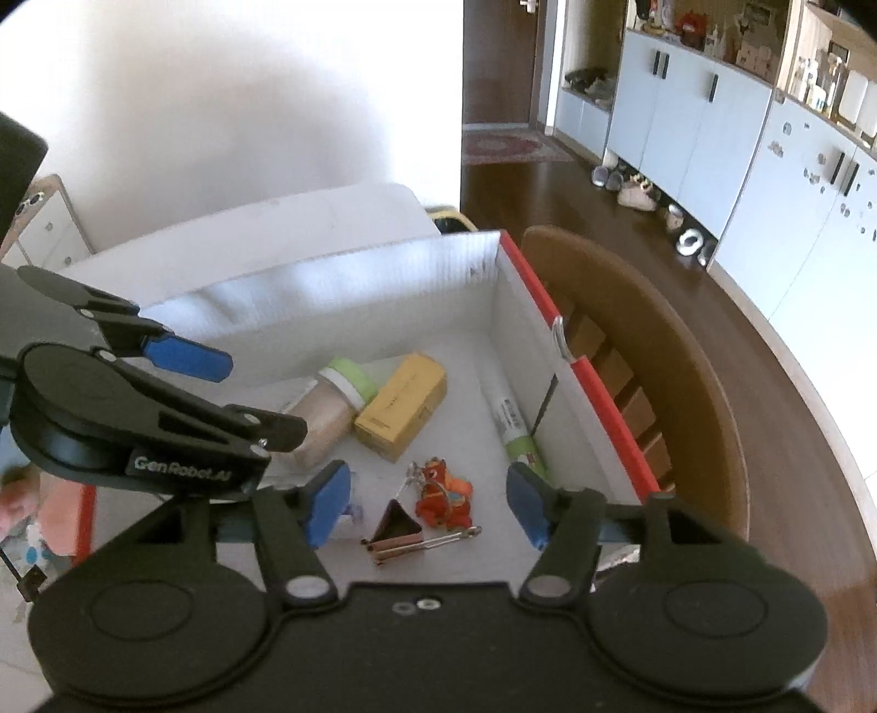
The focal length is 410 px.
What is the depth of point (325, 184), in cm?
108.0
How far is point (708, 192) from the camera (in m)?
1.320
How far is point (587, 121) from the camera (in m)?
1.975
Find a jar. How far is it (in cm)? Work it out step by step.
Pixel: (339, 392)
Edges: (303, 395), (344, 436)
Span in the image = √((344 - 303)² + (436 - 395)²) = 58 px
True span ≈ 3.7 cm
Depth = focal length · true span / span in the image = 410 · 3.7 / 58 = 26.2 cm
